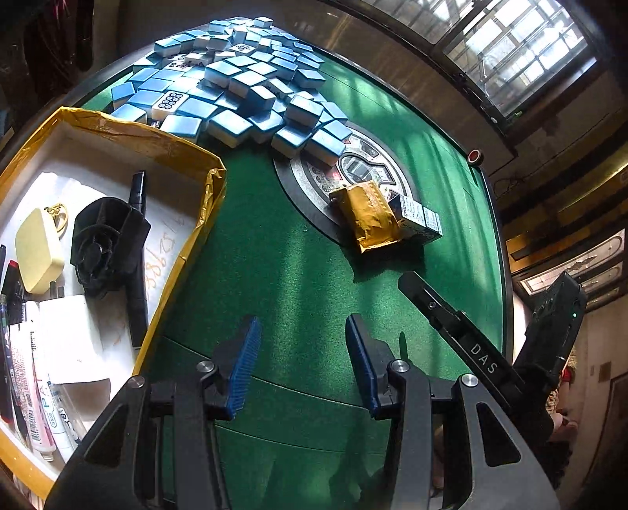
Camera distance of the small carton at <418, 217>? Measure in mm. 258 mm
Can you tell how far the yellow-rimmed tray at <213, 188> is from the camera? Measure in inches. 6.3 in
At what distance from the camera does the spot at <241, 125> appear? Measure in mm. 225 mm
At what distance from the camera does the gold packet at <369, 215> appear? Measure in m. 0.236 m
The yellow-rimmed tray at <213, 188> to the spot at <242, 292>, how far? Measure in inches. 3.3 in
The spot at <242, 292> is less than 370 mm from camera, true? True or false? True
